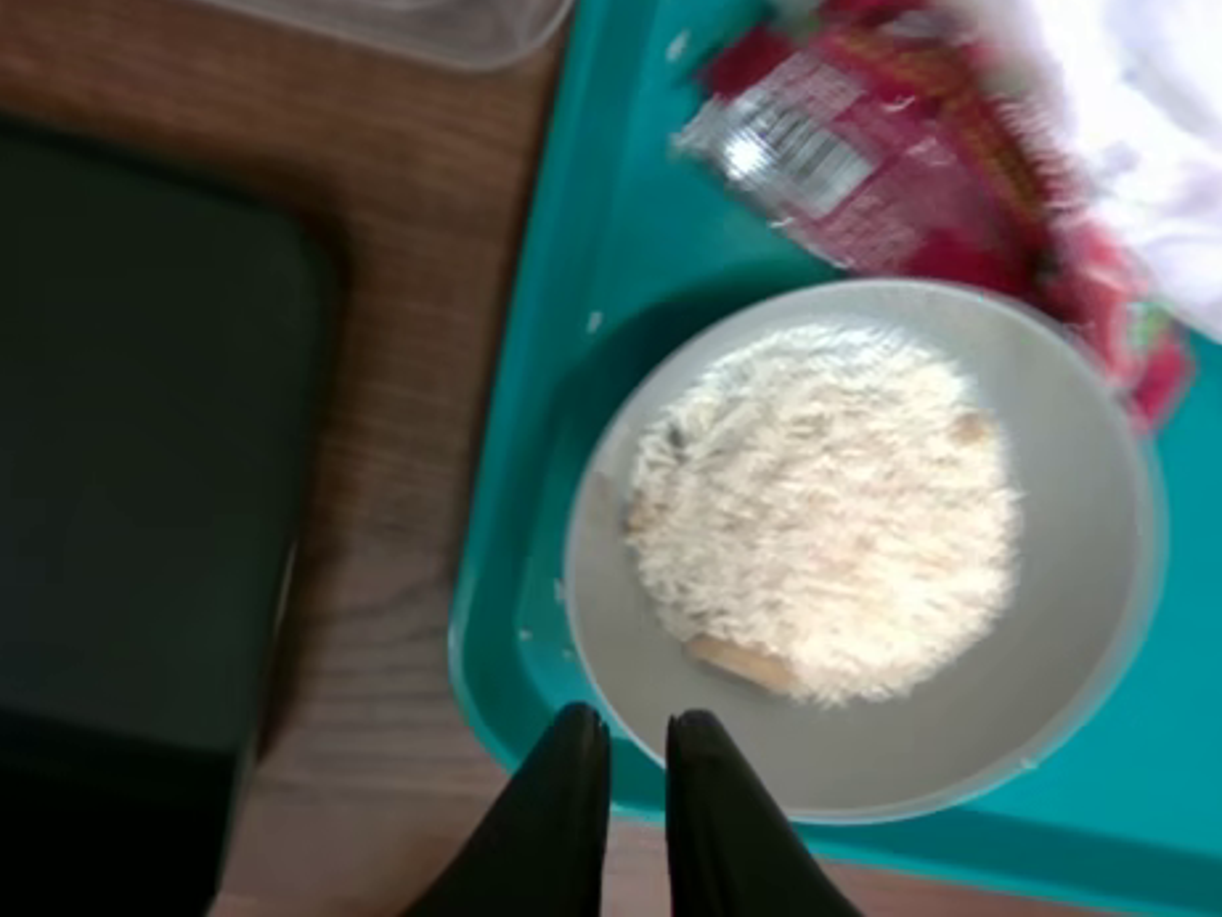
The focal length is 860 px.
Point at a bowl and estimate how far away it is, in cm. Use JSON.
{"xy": [865, 761], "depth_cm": 20.7}
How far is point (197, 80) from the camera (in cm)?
19.0
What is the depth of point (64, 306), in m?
0.200
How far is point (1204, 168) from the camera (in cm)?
17.4
